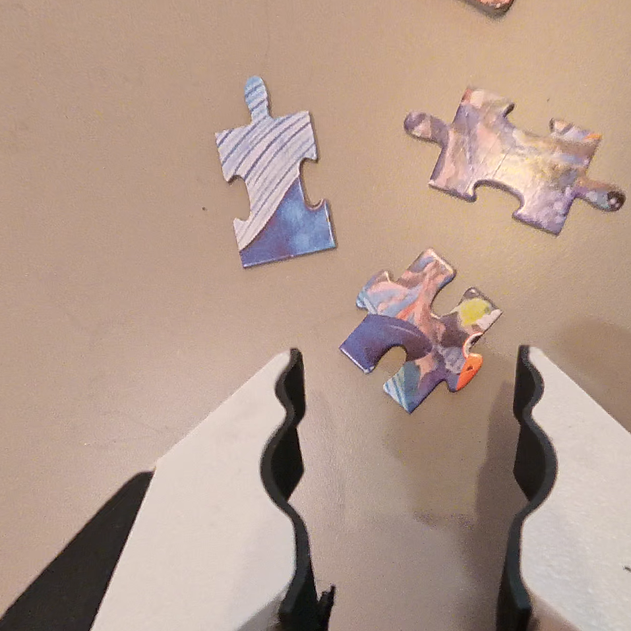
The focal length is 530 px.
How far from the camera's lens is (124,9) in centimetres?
22.1

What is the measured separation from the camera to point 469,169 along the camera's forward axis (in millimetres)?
181

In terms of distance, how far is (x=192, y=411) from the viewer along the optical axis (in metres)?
0.200

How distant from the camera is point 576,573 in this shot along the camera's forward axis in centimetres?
6.2

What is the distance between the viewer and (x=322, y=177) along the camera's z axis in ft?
0.642

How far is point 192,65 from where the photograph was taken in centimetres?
21.2

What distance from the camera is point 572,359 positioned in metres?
0.166

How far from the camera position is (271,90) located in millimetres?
204

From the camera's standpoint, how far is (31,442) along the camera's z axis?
0.706 feet

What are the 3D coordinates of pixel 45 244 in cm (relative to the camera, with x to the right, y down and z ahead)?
(-9.3, -2.2, 22.1)
